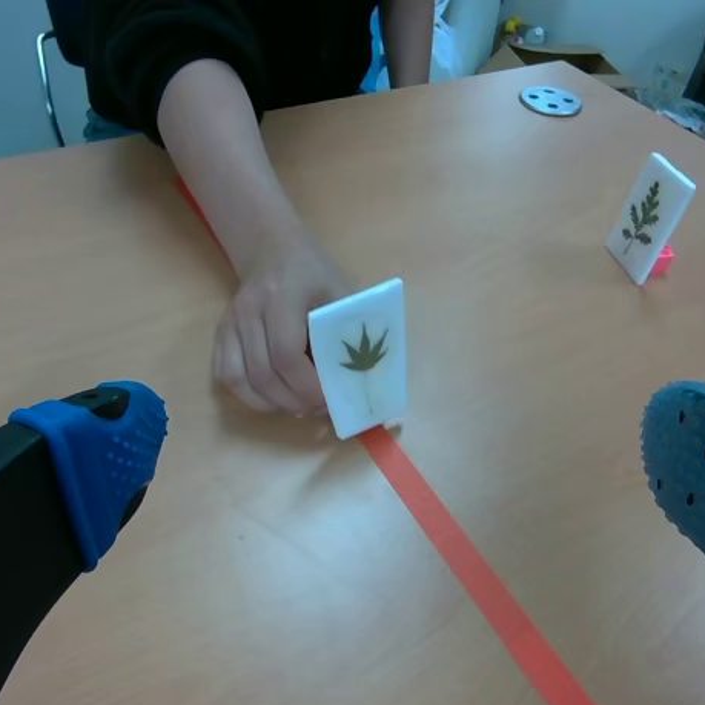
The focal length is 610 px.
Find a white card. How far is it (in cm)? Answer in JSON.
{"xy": [656, 203], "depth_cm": 47.4}
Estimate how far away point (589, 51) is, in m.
2.17
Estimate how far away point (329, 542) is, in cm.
32.7
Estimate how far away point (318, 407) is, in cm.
37.1
